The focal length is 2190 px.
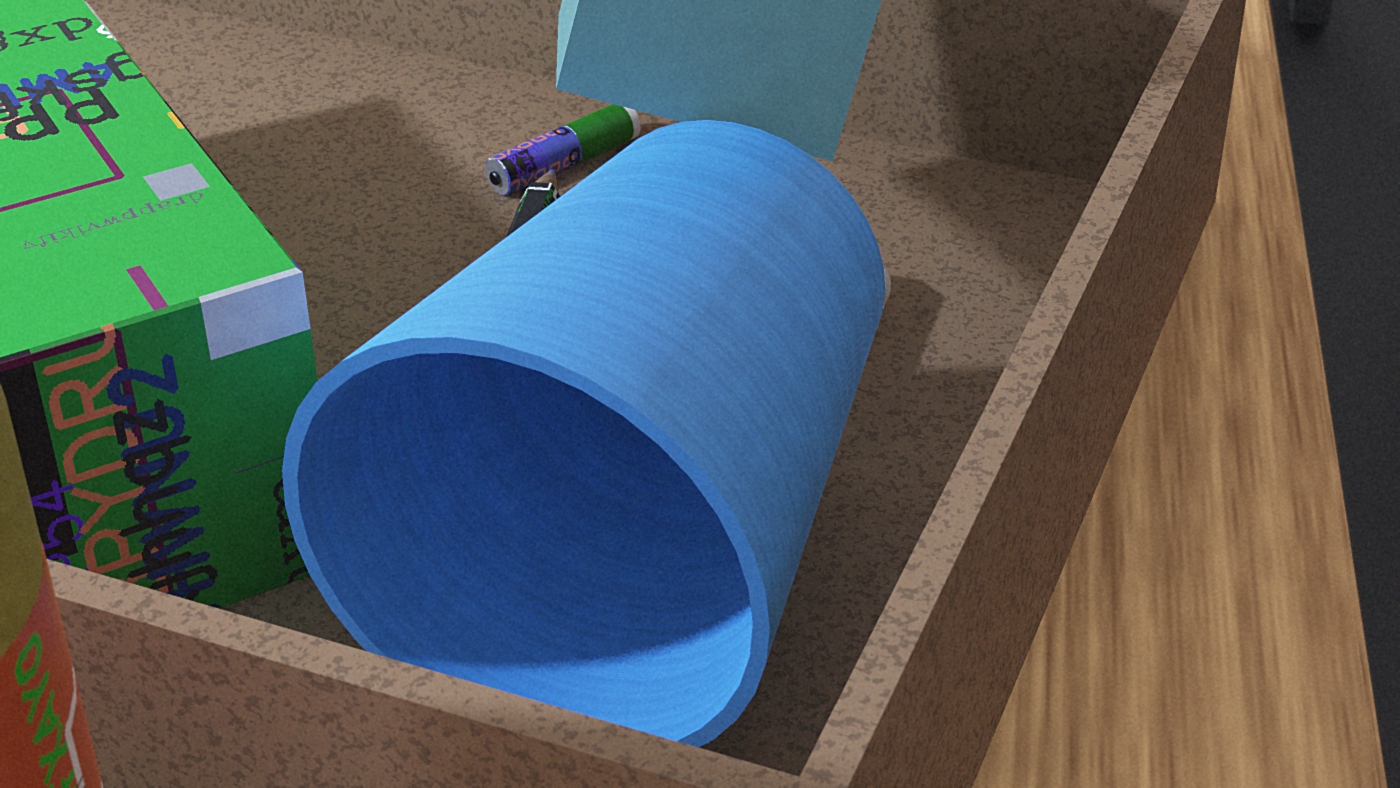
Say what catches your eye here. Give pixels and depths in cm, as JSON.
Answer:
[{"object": "battery", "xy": [562, 148], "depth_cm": 55.9}]

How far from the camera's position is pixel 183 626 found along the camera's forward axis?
1.057ft

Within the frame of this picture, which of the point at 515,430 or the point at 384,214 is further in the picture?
the point at 384,214

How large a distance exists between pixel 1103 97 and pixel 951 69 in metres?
0.039

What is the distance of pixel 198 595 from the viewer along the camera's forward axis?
427 millimetres

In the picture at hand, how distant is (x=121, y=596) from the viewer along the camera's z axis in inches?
12.90

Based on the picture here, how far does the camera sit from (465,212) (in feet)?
1.806

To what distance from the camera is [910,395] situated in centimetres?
48.7

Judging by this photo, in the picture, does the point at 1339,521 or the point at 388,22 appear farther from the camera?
the point at 388,22

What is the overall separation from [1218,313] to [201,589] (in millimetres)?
244

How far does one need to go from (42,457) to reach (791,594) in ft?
0.476

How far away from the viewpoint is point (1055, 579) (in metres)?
0.437

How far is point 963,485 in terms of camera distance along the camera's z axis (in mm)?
347

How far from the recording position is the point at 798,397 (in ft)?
1.245

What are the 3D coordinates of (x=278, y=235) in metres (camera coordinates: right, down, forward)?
(-0.105, -0.039, 0.543)

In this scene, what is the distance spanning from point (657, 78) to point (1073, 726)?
0.487 feet

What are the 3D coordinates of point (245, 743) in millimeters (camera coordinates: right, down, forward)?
(-69, 53, 330)
